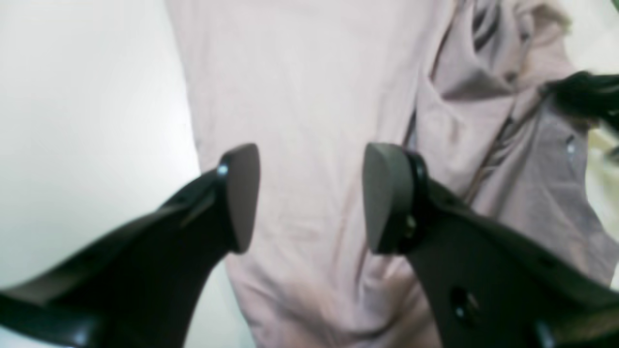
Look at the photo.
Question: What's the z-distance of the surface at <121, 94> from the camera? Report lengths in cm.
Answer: 23.2 centimeters.

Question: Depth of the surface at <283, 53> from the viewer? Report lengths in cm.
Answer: Roughly 26.1 centimeters.

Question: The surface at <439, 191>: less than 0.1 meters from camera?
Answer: Yes

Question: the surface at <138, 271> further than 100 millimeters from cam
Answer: No

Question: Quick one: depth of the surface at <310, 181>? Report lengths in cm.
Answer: 21.4 centimeters.

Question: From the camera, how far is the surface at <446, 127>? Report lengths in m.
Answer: 0.241 meters.

